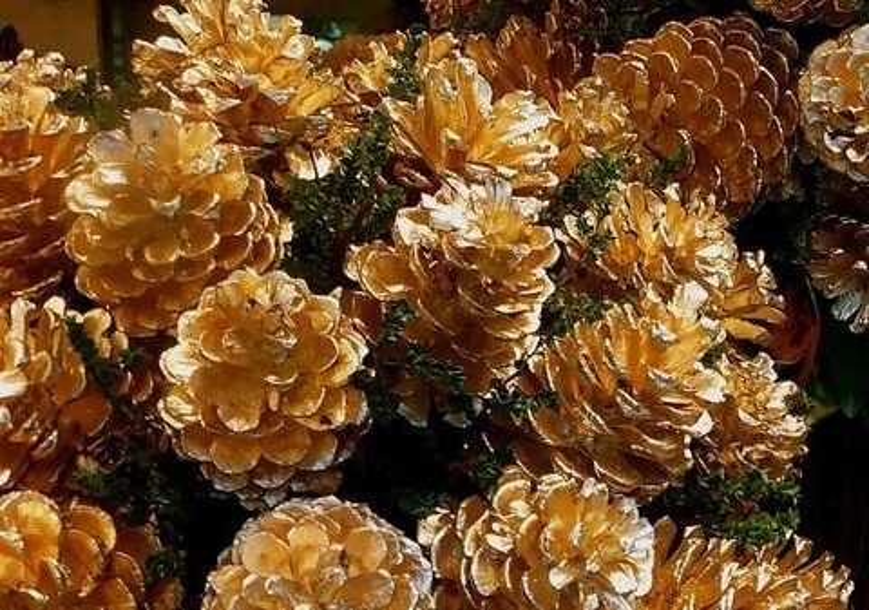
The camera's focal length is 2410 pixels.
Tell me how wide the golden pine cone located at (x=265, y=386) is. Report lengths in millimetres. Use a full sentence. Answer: Measured across, the golden pine cone located at (x=265, y=386) comes to 58 mm.
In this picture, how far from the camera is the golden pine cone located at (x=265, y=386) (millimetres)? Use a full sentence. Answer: The z-distance from the camera to the golden pine cone located at (x=265, y=386) is 690 mm.
